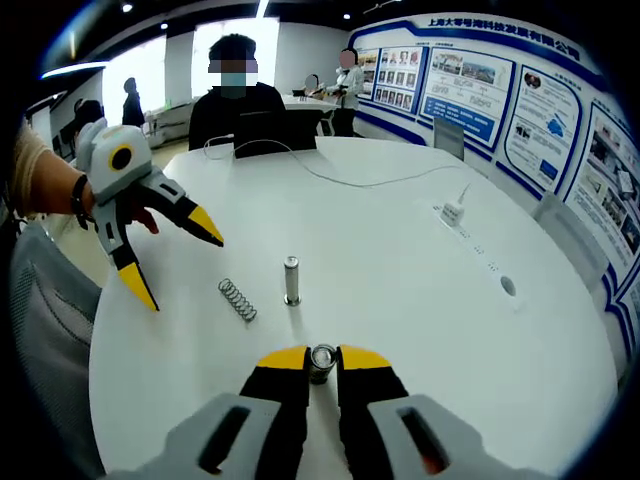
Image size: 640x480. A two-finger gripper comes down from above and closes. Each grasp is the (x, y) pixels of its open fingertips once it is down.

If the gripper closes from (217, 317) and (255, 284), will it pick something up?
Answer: Yes

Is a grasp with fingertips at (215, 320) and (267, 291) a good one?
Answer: No

